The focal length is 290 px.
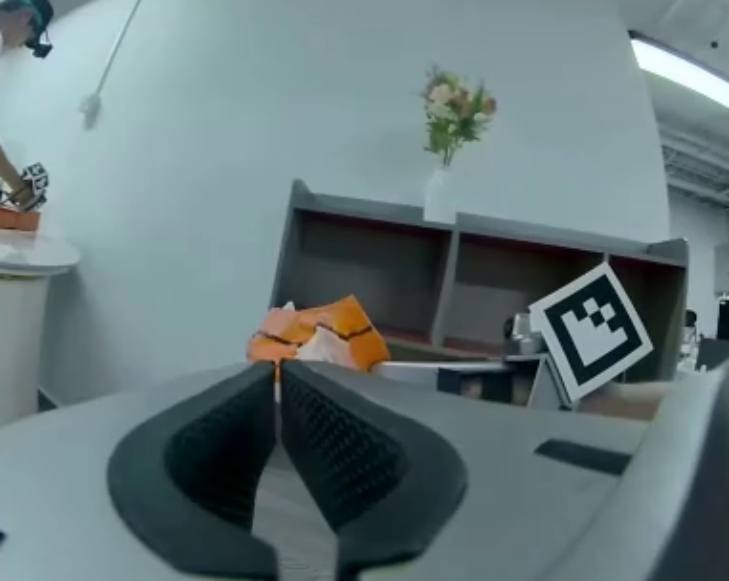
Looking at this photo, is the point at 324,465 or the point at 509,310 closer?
the point at 324,465

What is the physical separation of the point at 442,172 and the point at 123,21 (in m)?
1.635

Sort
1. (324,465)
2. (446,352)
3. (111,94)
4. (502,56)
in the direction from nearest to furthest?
1. (324,465)
2. (446,352)
3. (502,56)
4. (111,94)

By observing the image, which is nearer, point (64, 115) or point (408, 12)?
point (408, 12)

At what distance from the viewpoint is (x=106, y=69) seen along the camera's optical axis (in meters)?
0.681

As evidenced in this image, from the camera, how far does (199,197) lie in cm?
69.8

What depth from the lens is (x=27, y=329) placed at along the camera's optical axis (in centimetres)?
40.4

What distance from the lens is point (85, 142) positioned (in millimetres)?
710

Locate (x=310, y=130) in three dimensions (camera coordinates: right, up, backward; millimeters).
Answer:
(-125, 413, -665)

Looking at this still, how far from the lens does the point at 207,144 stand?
2.247 feet

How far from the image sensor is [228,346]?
0.720 m

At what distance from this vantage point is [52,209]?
2.406 feet

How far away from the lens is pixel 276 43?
64.9 cm

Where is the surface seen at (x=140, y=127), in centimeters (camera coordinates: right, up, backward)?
(-77.3, 55.2, -69.6)

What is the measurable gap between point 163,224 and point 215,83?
0.500 m

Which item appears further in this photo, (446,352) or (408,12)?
(408,12)

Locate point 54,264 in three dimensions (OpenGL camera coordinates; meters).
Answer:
(-0.672, 0.010, -0.412)

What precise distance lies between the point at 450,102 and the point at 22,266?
0.931m

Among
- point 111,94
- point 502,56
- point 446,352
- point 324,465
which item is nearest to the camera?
point 324,465

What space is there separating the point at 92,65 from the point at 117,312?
123.3cm

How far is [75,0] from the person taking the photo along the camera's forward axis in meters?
0.642

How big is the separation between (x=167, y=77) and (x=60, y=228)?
778 mm

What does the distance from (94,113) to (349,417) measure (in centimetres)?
145.7
